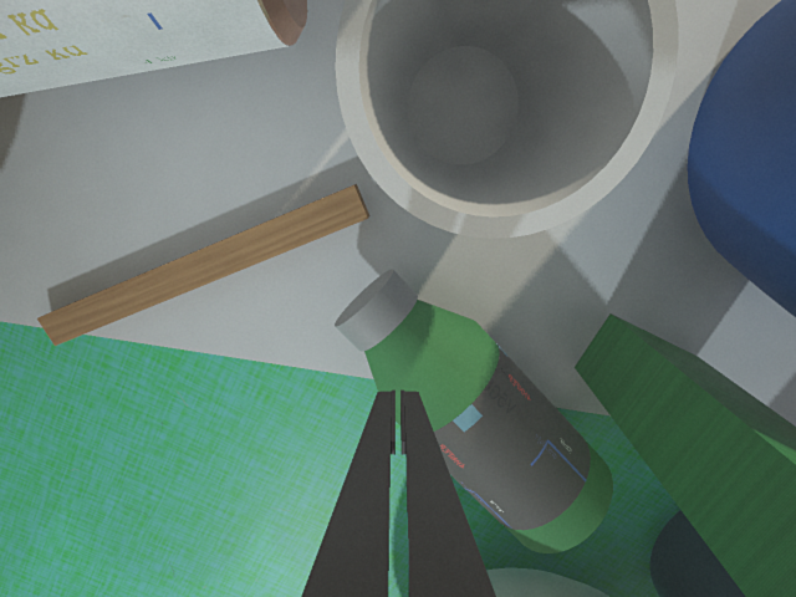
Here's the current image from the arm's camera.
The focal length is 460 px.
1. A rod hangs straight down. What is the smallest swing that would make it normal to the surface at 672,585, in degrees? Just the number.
90
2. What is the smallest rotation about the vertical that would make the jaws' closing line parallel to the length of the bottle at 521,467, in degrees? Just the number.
48
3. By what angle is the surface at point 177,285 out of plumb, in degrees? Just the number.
90
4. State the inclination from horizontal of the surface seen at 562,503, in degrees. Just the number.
15
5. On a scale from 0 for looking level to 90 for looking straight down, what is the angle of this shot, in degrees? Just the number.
72
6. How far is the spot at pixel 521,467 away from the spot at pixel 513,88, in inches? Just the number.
5
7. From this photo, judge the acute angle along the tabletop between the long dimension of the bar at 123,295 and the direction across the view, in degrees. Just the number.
22
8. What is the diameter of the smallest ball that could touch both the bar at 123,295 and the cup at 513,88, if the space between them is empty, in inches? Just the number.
1
